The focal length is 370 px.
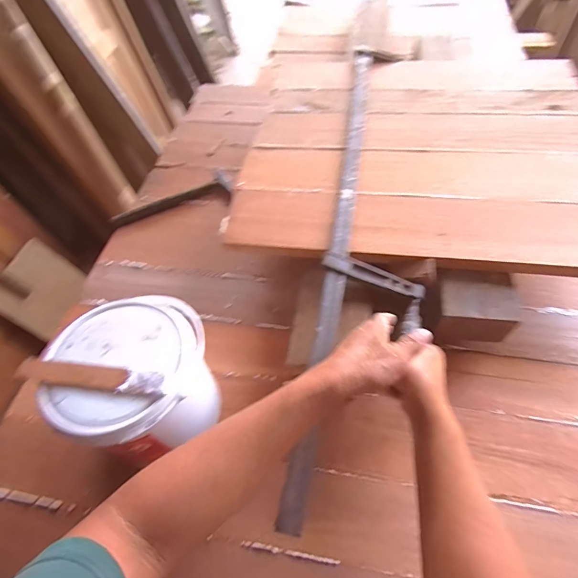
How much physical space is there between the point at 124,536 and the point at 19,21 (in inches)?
71.66

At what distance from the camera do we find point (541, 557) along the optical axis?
1.556ft

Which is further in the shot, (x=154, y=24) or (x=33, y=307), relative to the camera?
(x=154, y=24)

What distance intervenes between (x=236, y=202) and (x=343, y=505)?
1.736ft

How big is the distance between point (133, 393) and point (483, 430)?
1.662ft

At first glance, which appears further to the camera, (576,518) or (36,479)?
(36,479)

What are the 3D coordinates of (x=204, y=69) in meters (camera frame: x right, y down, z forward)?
(-0.545, -1.416, 2.377)

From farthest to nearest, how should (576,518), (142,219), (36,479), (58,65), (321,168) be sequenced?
(58,65) > (142,219) > (321,168) > (36,479) > (576,518)

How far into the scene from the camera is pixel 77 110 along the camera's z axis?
63.98 inches

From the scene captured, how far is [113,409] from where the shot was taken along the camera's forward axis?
1.326ft

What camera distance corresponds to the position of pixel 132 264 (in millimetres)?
786

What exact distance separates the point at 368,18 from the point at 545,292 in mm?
1030

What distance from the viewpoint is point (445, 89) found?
0.864 meters

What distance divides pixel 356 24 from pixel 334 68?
0.345 m

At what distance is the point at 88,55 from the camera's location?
1.341 metres

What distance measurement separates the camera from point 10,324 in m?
1.543

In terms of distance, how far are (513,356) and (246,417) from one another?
0.504m

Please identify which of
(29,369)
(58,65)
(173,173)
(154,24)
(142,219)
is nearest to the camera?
(29,369)

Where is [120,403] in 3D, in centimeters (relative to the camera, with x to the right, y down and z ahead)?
(-18.8, 12.7, 40.9)

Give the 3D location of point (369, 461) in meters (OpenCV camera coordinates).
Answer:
(0.119, 0.255, 0.544)

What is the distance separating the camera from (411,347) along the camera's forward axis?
430 millimetres

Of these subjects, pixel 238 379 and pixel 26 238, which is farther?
pixel 26 238

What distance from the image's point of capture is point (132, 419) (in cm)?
39.9
